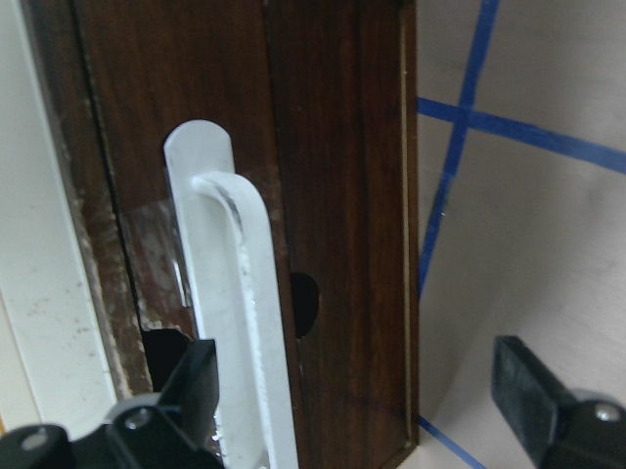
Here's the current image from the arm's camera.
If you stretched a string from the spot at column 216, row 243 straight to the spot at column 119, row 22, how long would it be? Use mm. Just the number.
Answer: 90
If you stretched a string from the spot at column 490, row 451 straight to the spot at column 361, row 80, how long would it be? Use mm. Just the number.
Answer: 268
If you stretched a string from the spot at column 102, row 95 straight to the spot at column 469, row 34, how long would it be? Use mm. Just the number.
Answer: 193
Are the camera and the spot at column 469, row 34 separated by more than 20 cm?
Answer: yes
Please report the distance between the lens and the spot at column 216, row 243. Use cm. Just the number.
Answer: 19.4
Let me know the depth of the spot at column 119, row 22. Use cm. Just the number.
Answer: 16.0
